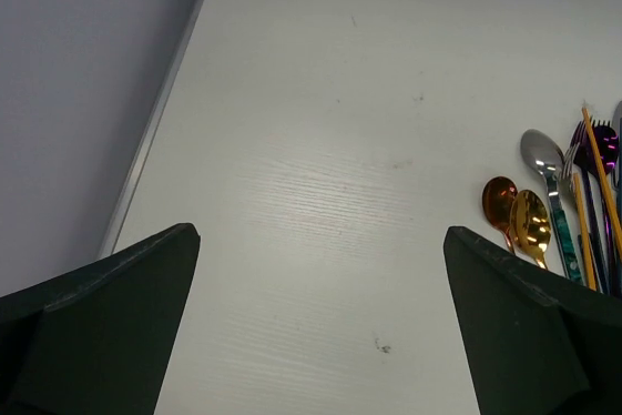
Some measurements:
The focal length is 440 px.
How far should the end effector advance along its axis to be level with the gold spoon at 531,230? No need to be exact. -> The remaining forward travel before the fingers are even with the gold spoon at 531,230 is 6 in.
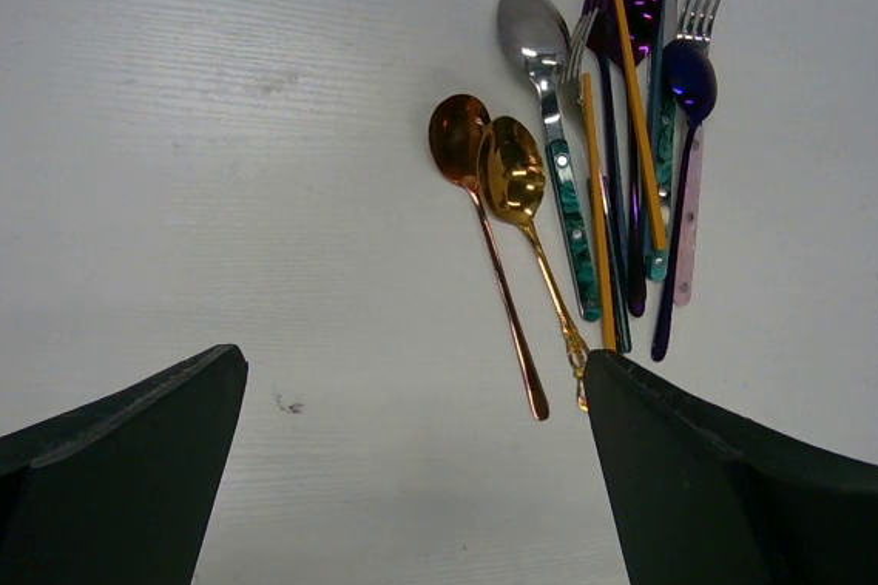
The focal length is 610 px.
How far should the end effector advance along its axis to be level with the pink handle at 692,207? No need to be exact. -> The remaining forward travel before the fingers are even with the pink handle at 692,207 is 8 in.
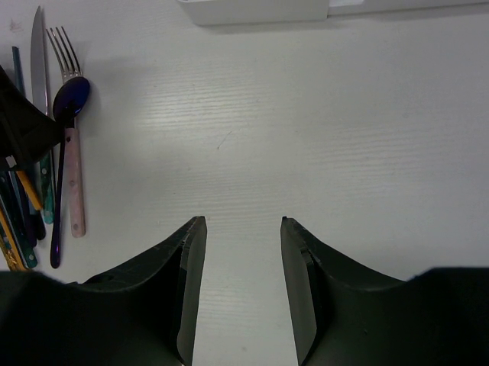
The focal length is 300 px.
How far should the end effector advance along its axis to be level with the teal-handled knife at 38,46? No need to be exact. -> The remaining forward travel before the fingers are even with the teal-handled knife at 38,46 is 9 in.
